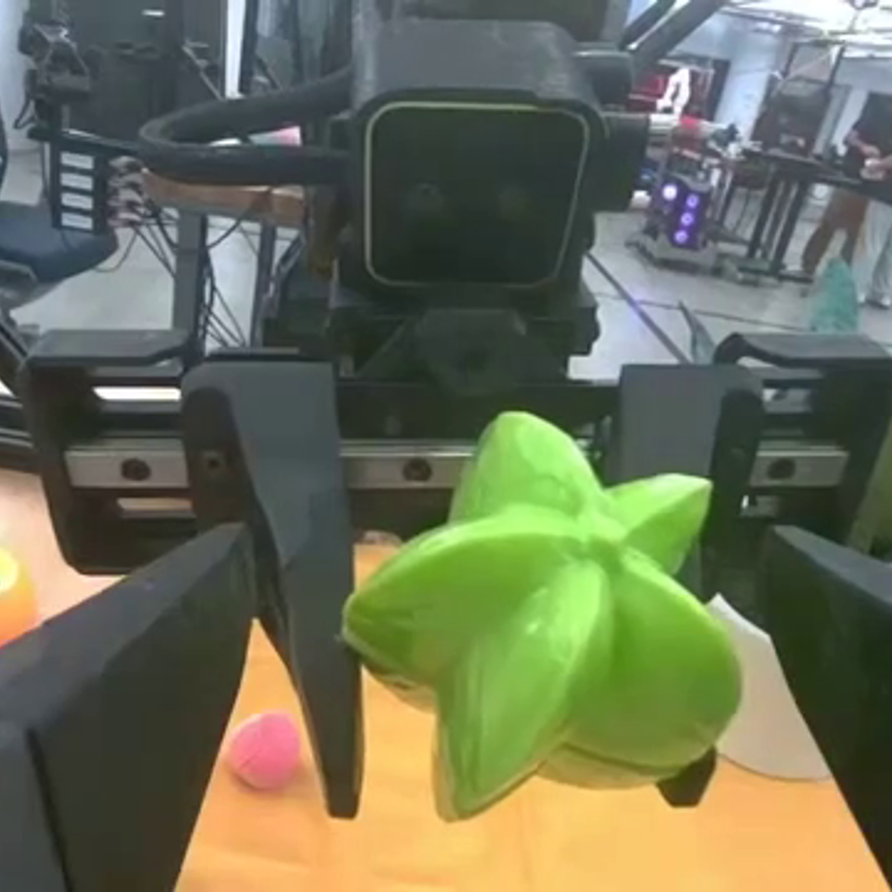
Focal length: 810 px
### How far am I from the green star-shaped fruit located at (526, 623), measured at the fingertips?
~1.5cm

